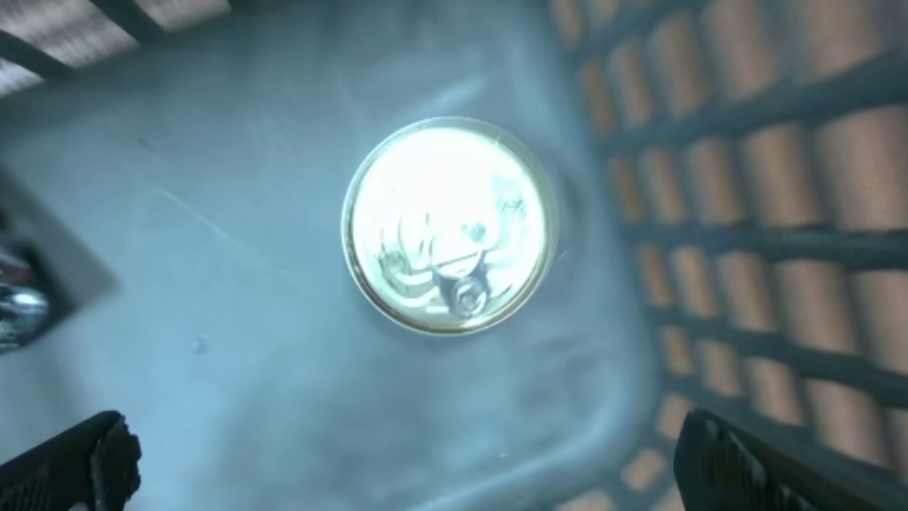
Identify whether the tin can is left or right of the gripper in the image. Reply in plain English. In this image, the tin can sits on the gripper's right.
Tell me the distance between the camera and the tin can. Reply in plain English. The range from the camera to the tin can is 19.0 cm.
